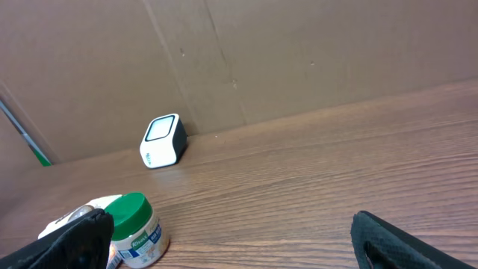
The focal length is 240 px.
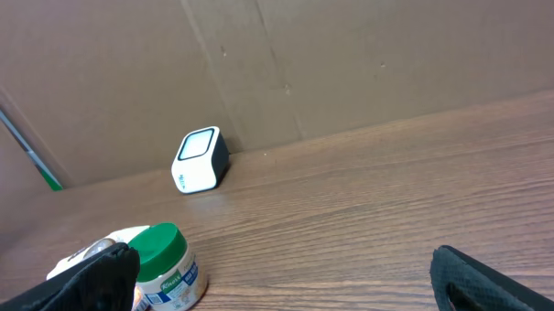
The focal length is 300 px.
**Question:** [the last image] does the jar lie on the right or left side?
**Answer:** Left.

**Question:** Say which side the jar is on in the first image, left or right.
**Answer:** Left.

